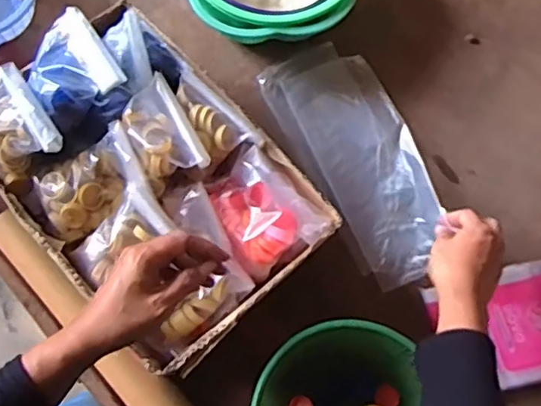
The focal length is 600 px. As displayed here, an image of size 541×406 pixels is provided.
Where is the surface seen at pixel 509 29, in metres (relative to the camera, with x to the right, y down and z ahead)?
(0.318, -0.234, 0.845)

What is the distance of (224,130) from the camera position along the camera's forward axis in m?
0.650

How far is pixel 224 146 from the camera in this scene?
2.150 feet

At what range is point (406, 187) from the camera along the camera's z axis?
2.542ft

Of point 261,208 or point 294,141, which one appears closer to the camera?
point 261,208

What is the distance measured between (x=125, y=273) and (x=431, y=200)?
42.2cm

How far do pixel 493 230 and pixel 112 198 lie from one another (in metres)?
0.411

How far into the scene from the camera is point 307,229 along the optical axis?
2.129 feet

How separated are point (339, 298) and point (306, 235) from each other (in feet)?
0.466

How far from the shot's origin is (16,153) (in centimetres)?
60.9

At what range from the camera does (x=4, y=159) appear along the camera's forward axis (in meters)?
0.613

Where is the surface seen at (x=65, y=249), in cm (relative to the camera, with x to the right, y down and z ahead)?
(-22.4, 5.1, 63.8)

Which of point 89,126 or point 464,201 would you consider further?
point 464,201

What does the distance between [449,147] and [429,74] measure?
0.356 feet

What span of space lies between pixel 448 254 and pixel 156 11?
500mm

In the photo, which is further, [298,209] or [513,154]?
[513,154]

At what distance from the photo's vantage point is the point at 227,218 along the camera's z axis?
66.0 cm

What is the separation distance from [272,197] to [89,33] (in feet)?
0.884

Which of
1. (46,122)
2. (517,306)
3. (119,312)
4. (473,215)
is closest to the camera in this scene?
(119,312)

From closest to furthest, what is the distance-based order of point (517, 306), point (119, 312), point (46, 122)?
point (119, 312)
point (46, 122)
point (517, 306)

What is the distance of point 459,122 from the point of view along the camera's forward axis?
0.800 m

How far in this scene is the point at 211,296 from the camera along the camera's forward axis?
63.5 centimetres

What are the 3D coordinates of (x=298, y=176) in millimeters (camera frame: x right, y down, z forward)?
(29, -29, 656)
